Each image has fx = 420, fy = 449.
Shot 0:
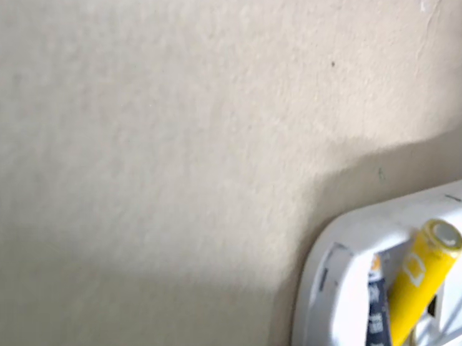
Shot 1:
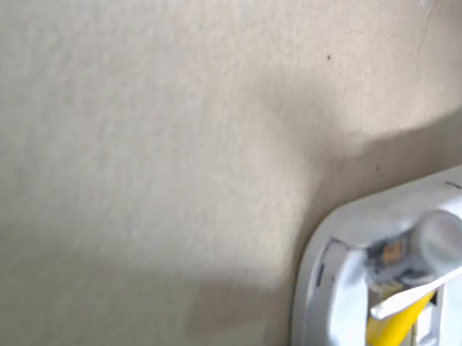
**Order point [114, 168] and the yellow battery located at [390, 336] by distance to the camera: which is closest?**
Point [114, 168].

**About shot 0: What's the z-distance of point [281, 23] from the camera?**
8.3 cm.

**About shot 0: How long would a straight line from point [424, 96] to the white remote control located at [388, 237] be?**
5.8 cm.

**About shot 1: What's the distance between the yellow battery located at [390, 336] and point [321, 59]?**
6.4 cm.

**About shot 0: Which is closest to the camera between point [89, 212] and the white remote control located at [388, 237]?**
Point [89, 212].

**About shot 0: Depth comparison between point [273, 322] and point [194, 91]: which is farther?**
Point [273, 322].

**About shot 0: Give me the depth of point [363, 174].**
11.2 cm.

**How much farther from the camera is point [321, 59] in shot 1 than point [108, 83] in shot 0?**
2.8 cm.

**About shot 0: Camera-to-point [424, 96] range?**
13.1 cm.

